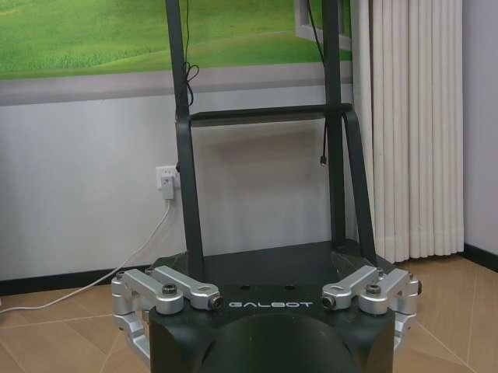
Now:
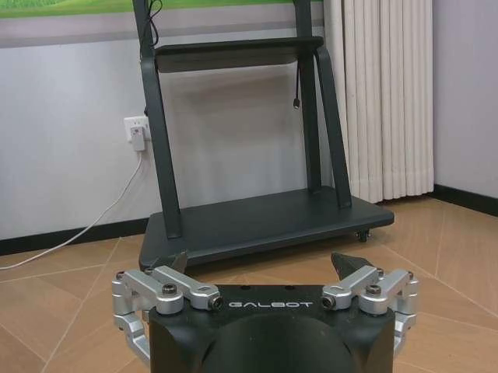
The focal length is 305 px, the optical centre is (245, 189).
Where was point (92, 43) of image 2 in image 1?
[132, 98]
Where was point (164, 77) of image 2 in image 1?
[196, 130]
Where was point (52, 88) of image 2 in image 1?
[92, 138]
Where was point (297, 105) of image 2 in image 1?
[324, 162]
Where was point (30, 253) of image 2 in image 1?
[59, 292]
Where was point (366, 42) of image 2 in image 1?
[394, 103]
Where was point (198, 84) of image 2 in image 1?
[227, 137]
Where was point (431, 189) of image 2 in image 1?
[461, 249]
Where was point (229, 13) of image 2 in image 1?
[260, 72]
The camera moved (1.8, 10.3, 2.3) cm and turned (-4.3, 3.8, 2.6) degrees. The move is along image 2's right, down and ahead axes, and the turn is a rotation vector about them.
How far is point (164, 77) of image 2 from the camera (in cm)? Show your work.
In image 1: (196, 130)
Lens distortion: small
Without the rotation = (196, 130) rotated by (4.3, -3.8, -2.6) degrees = (171, 108)
Disparity in y = 108 - 77 = 31 px
Pixels from centre = 108 - 189 = -81 px
Depth = (focal length * move down - pixels from centre * move ahead) / disparity = (305 * 10.3 - (-81) * 2.3) / 31 = (3141.5 - (-186.3)) / 31 = 3327.8 / 31 = 107.3 cm
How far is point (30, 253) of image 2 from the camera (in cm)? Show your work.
In image 1: (59, 292)
Lens distortion: small
Without the rotation = (59, 292) rotated by (4.3, -3.8, -2.6) degrees = (39, 280)
Disparity in y = 280 - 253 = 27 px
Pixels from centre = 280 - 189 = 91 px
Depth = (focal length * move down - pixels from centre * move ahead) / disparity = (305 * 10.3 - 91 * 2.3) / 27 = (3141.5 - 209.3) / 27 = 2932.2 / 27 = 108.6 cm
